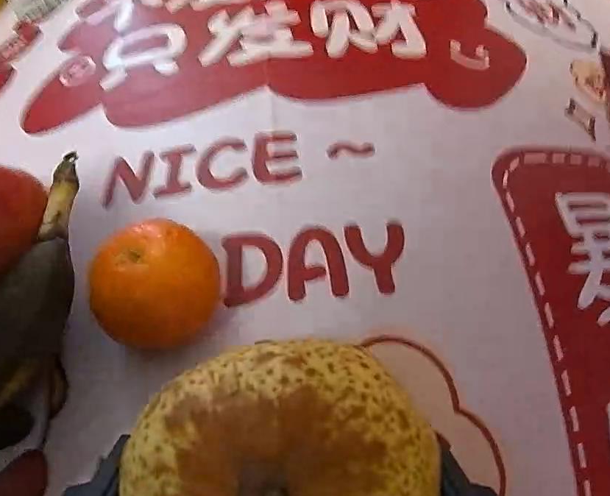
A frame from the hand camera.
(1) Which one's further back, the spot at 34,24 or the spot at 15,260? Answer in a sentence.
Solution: Of the spot at 34,24 and the spot at 15,260, the one sitting further away is the spot at 34,24.
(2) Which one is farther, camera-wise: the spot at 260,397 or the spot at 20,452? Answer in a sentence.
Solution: Of the spot at 260,397 and the spot at 20,452, the more remote from the camera is the spot at 20,452.
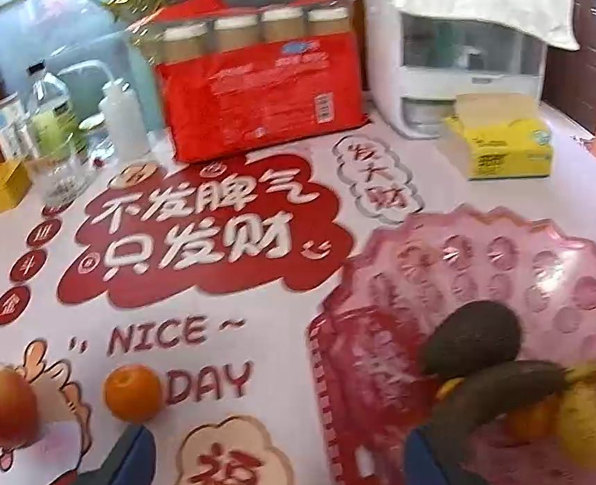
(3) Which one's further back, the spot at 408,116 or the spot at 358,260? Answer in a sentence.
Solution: Of the spot at 408,116 and the spot at 358,260, the one sitting further away is the spot at 408,116.
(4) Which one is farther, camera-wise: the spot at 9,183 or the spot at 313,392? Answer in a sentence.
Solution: Of the spot at 9,183 and the spot at 313,392, the more remote from the camera is the spot at 9,183.
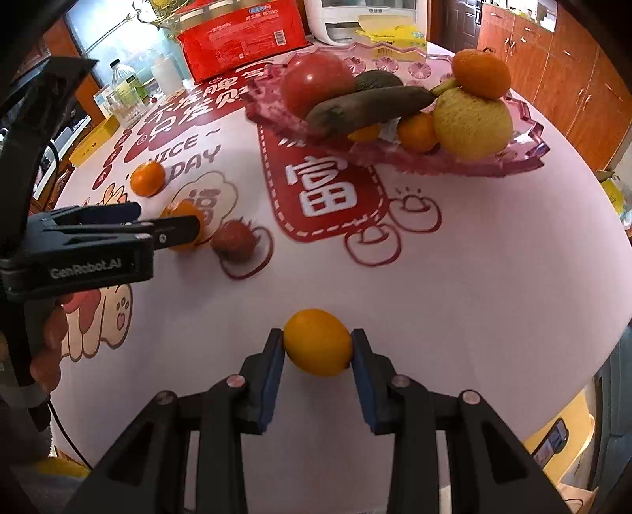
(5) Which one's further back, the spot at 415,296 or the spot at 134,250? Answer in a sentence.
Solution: Of the spot at 415,296 and the spot at 134,250, the one sitting further away is the spot at 415,296.
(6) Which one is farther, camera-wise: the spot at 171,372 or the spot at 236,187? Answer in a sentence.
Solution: Of the spot at 171,372 and the spot at 236,187, the more remote from the camera is the spot at 236,187.
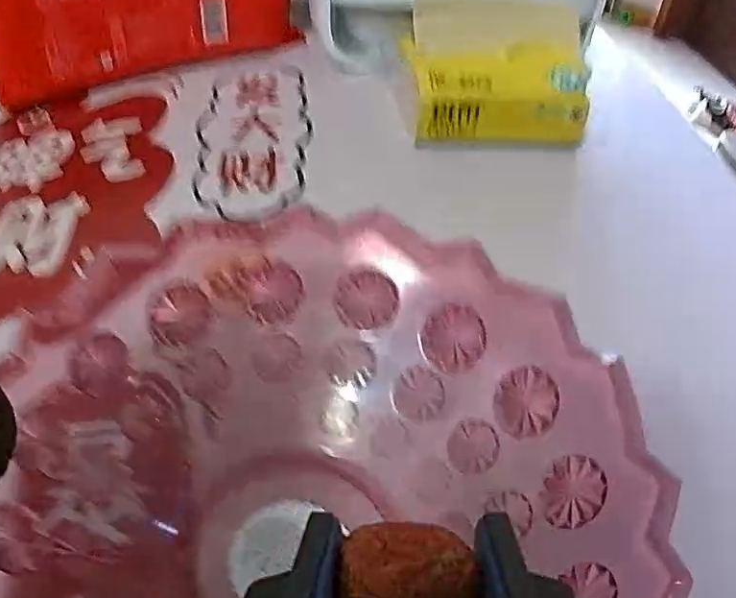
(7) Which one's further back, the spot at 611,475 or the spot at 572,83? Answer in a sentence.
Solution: Of the spot at 611,475 and the spot at 572,83, the one sitting further away is the spot at 572,83.
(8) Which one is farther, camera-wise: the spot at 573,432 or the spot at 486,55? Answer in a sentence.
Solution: Of the spot at 573,432 and the spot at 486,55, the more remote from the camera is the spot at 486,55.
